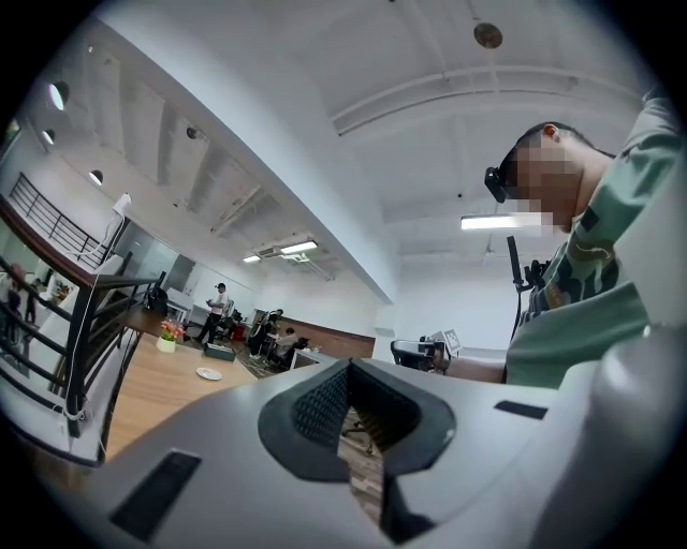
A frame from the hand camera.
Question: Which is the more distant of the plate near (207, 373) and the spot at pixel (464, 292)?
A: the plate near (207, 373) B: the spot at pixel (464, 292)
Answer: B

Question: Give me the depth of the spot at pixel (263, 159).
A: 7 ft B: 3 ft C: 2 ft D: 5 ft
Answer: B

Question: how far away is the spot at pixel (227, 211) from the plate near (207, 373)
A: 16 ft B: 9 ft C: 5 ft
Answer: A

Question: Of the spot at pixel (348, 169) and the spot at pixel (209, 194), which one is farther from the camera?
A: the spot at pixel (348, 169) B: the spot at pixel (209, 194)
Answer: B

